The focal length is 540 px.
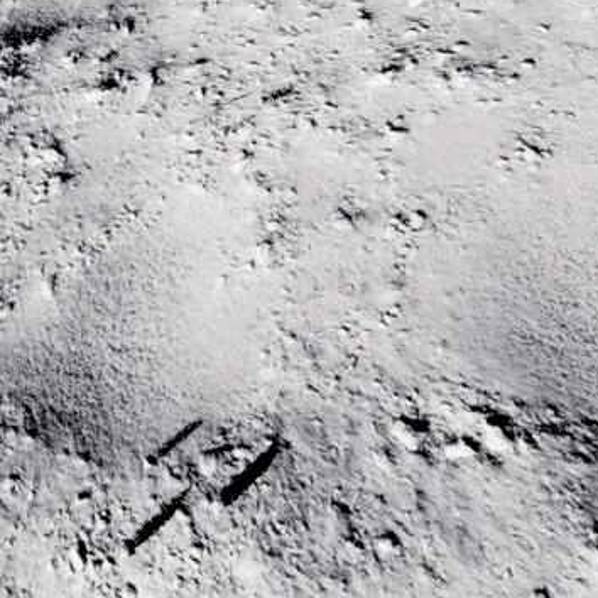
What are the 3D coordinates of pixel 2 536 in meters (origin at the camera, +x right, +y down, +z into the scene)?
(-0.80, 0.65, 1.60)

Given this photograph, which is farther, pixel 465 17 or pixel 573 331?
pixel 465 17

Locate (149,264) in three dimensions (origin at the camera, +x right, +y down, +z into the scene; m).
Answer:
(-0.49, -0.12, 1.88)

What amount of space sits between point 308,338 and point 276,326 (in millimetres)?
112

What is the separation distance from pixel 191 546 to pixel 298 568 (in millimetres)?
286

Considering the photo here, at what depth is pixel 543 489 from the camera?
1.16 metres

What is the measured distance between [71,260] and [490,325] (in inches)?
57.9

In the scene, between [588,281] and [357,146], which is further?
[357,146]

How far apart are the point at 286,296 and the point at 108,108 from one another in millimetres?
1347

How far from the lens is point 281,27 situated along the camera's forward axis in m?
2.24

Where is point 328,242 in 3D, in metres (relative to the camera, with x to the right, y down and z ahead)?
(0.10, -0.18, 1.66)

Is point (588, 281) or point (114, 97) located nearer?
point (588, 281)

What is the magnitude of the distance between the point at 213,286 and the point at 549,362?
1.01 m

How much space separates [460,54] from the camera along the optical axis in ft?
5.99

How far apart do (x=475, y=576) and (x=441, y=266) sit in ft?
2.52

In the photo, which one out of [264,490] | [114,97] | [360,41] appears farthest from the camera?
[114,97]

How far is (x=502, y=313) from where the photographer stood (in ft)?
4.48

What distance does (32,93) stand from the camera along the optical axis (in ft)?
8.66

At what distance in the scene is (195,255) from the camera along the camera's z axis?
183cm

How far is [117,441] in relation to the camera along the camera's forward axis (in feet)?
5.28

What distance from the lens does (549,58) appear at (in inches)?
66.8

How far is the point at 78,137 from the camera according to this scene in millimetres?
2355

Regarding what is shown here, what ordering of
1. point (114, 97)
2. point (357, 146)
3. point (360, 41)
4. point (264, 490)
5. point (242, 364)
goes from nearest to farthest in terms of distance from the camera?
point (264, 490) → point (242, 364) → point (357, 146) → point (360, 41) → point (114, 97)
